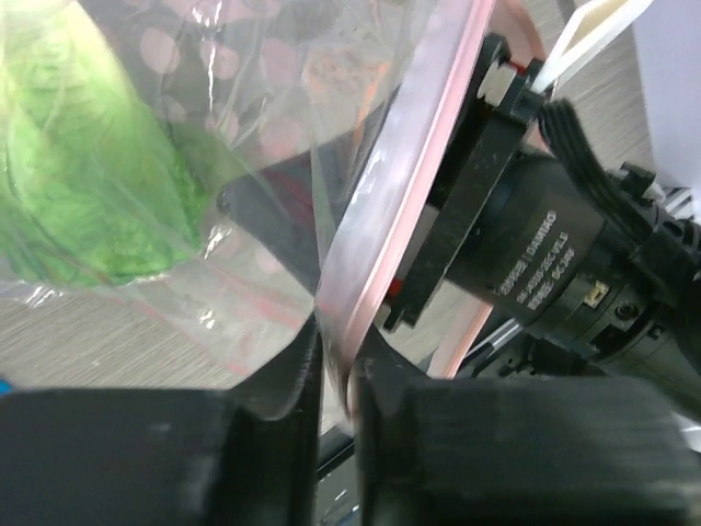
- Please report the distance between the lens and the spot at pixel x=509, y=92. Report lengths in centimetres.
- 11.4 centimetres
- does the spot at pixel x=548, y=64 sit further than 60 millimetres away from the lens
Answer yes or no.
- Yes
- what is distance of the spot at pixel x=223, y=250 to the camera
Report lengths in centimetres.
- 33.2 centimetres
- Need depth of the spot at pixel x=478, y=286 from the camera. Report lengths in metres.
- 0.144 metres
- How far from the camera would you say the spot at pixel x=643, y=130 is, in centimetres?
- 51.8 centimetres
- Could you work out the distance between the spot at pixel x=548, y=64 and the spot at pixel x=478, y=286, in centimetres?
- 7.0 centimetres
